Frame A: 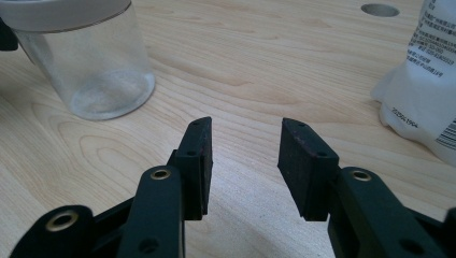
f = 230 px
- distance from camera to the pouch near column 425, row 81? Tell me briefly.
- Somewhere near 13.9cm.
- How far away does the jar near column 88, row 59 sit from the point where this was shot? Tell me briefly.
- 15.8cm or so.
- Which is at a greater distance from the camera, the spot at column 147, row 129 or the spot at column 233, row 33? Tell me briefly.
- I'd go with the spot at column 233, row 33.
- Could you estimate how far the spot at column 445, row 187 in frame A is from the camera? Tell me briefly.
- Looks like 14.2cm.
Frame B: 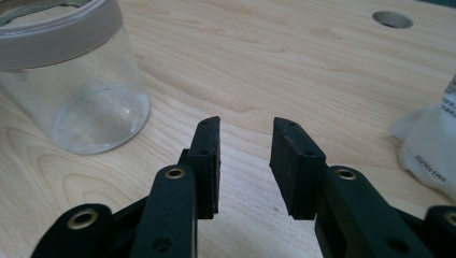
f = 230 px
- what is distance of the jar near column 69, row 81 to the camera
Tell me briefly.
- It's roughly 12.7cm from the lens.
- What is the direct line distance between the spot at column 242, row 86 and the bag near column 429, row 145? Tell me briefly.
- Around 14.2cm, point to point.
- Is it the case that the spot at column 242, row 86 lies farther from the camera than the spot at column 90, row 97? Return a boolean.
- True
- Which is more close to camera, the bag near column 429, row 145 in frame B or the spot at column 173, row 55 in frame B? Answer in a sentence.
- The bag near column 429, row 145 in frame B is in front.
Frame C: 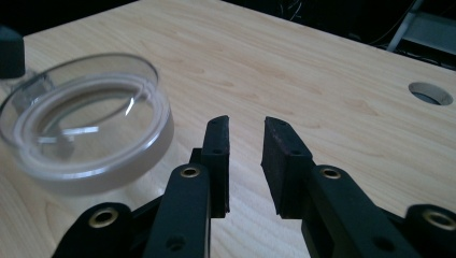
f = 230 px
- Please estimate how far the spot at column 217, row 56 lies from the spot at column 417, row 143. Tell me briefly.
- Roughly 26.9cm.
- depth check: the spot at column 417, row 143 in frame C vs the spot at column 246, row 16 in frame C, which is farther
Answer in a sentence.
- I'd go with the spot at column 246, row 16 in frame C.
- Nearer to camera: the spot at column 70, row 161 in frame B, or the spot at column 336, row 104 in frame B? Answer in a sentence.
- The spot at column 70, row 161 in frame B sits closer.
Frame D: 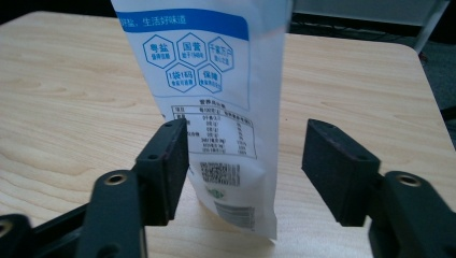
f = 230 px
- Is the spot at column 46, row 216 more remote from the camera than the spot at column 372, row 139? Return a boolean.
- False
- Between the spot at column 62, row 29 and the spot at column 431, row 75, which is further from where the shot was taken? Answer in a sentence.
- The spot at column 431, row 75 is the more distant one.
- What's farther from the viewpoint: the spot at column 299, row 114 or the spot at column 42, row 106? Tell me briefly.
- The spot at column 42, row 106 is farther.
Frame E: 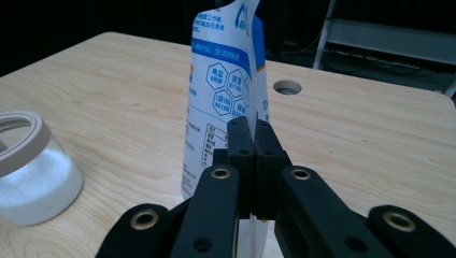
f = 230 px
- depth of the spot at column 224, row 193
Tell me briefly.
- That's 6.4cm.
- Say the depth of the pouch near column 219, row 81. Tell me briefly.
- Somewhere near 12.0cm.
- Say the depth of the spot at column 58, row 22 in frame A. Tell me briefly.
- Estimated at 13.4cm.
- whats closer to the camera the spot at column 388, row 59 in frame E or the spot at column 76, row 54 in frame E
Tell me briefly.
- It's the spot at column 76, row 54 in frame E.
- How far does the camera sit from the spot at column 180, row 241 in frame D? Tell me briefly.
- I'd say 17.5cm.
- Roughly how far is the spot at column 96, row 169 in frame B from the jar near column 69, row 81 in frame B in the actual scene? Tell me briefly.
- Somewhere around 6.4cm.
